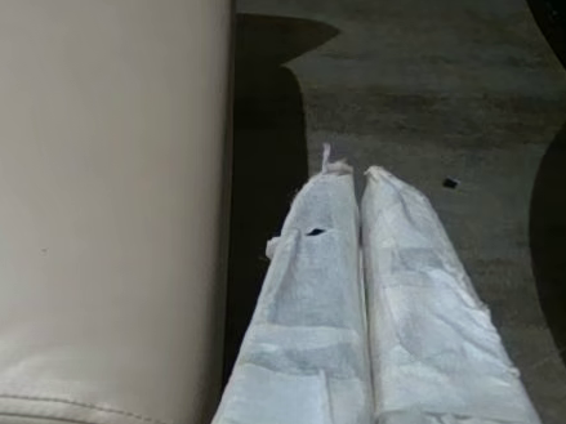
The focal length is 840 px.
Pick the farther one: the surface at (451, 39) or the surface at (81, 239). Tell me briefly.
My answer is the surface at (451, 39).

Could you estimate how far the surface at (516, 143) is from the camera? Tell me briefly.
Somewhere near 3.9 ft.

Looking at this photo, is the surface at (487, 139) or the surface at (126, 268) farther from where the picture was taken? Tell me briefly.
The surface at (487, 139) sits farther back.

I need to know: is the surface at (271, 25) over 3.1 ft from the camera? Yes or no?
yes

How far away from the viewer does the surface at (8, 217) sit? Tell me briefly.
1.4 ft from the camera.

